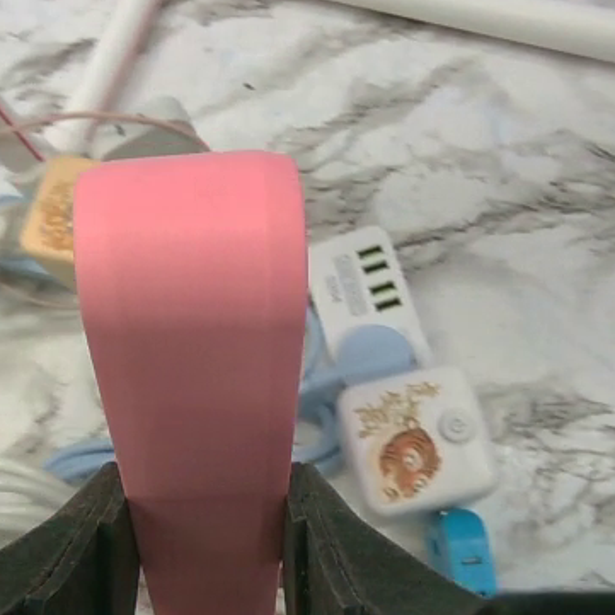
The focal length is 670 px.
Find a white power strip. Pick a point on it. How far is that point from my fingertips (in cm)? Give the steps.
Where the fingertips would meet: at (214, 482), depth ≈ 14.9 cm
White power strip: at (356, 275), depth ≈ 35.5 cm
Ahead = object depth − fingertip depth = 35.5 − 14.9 = 20.6 cm
Right of the fingertips ≈ 6.7 cm
Down from the fingertips ≈ -8.3 cm
Distance = √(ahead² + right² + down²) = √(20.6² + 6.7² + (-8.3)²) = 23.2 cm
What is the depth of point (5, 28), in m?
0.48
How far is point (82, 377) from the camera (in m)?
0.41
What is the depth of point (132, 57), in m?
0.44
